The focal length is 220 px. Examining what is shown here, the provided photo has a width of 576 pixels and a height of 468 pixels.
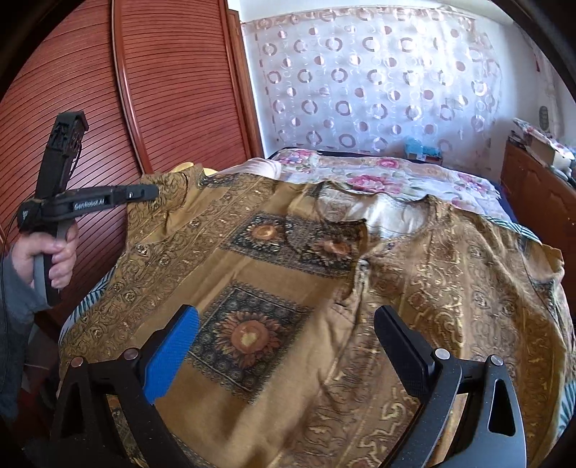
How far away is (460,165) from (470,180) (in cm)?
69.9

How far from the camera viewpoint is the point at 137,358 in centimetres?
6.2

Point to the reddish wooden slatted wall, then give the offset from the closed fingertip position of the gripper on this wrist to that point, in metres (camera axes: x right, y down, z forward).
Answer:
(161,90), offset (-0.536, -0.700, 0.536)

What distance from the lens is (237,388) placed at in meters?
0.162

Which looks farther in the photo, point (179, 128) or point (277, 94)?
point (277, 94)

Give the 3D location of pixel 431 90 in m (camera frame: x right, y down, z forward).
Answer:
(1.145, -1.234, 1.161)

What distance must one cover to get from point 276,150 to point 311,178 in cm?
128.5

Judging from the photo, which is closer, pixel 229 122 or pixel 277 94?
pixel 229 122

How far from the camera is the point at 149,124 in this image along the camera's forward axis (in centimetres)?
68.2

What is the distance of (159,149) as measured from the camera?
2.517ft

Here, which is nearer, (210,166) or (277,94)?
(210,166)

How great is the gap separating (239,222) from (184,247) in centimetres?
9.8

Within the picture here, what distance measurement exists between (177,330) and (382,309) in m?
0.094

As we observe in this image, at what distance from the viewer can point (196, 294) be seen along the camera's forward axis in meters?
0.256

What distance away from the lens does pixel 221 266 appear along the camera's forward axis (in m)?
0.287

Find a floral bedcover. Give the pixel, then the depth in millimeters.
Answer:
(396, 176), 1028 millimeters

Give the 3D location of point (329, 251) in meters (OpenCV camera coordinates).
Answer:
(0.052, 0.007, 0.269)

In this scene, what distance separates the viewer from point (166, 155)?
804mm

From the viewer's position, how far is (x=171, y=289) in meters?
0.266
